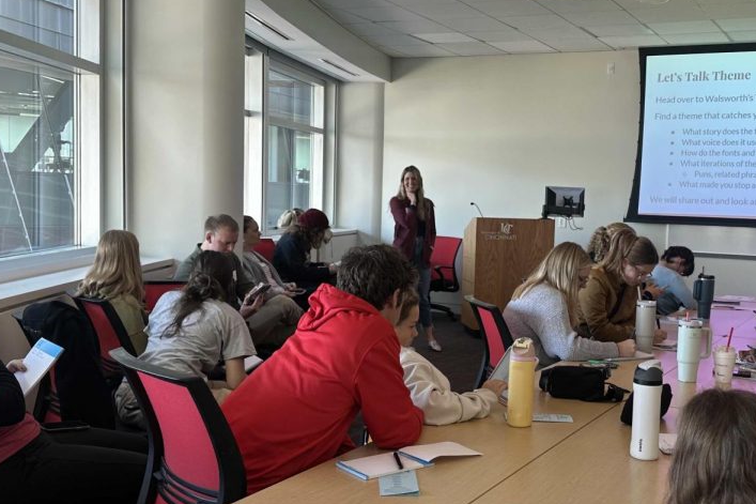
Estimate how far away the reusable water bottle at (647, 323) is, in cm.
394.5
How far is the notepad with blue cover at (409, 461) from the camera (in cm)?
215.6
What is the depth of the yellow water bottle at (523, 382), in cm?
253.9
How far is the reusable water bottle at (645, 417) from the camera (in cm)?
227.5
